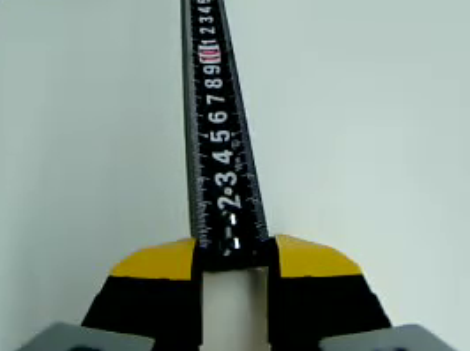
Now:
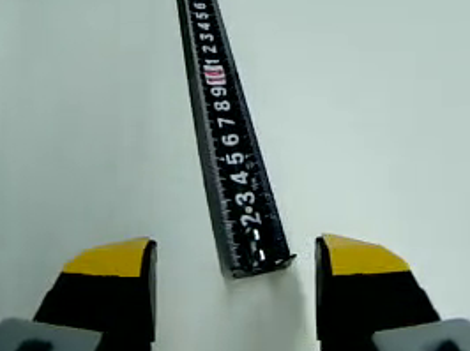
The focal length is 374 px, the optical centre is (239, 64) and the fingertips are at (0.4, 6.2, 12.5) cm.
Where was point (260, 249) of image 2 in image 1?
[235, 236]
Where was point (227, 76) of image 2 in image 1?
[222, 55]
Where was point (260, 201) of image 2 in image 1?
[242, 183]
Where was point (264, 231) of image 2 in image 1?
[242, 216]
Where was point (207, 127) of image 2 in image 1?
[193, 105]
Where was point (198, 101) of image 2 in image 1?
[188, 80]
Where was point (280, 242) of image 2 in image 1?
[260, 229]
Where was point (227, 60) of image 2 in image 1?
[224, 39]
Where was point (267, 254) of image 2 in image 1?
[243, 242]
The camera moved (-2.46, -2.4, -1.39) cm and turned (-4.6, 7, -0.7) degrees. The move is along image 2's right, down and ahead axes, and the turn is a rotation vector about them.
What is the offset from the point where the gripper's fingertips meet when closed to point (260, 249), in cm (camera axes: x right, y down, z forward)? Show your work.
In image 1: (235, 236)
Lens distortion: large, but it mostly cancels out here
Without the rotation = (235, 236) rotated by (4.6, -7, 0.7) degrees = (188, 202)
Parallax in x = 188 − 260 = -72 px
Pixels from centre = 188 − 239 = -51 px
Depth = (focal length × move right − pixels from centre × move ahead) ÷ parallax = (374 × (-2.46) − (-51) × (-1.39)) ÷ (-72) = (-920.04 − 70.89) ÷ (-72) = -990.93 ÷ (-72) = 13.8 cm
Right of the camera ≈ 0.8 cm
Down from the camera ≈ 7.5 cm
From the fingertips = (right, down, depth) − fingertips = (0.8, 7.5, 13.8) − (0.4, 6.2, 12.5) = (0.4, 1.3, 1.3) cm
Between the fingers? maybe
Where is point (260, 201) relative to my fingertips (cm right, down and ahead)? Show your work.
In image 1: (242, 183)
Lens distortion: small
Without the rotation = (242, 183) rotated by (4.6, -7, 0.7) degrees = (195, 151)
Parallax in x = 195 − 260 = -65 px
Pixels from centre = 195 − 239 = -44 px
Depth = (focal length × move right − pixels from centre × move ahead) ÷ parallax = (374 × (-2.46) − (-44) × (-1.39)) ÷ (-65) = (-920.04 − 61.16) ÷ (-65) = -981.2 ÷ (-65) = 15.1 cm
Right of the camera ≈ 0.9 cm
Down from the camera ≈ 5.9 cm
From the fingertips = (right, down, depth) − fingertips = (0.9, 5.9, 15.1) − (0.4, 6.2, 12.5) = (0.5, -0.3, 2.6) cm
Between the fingers? no
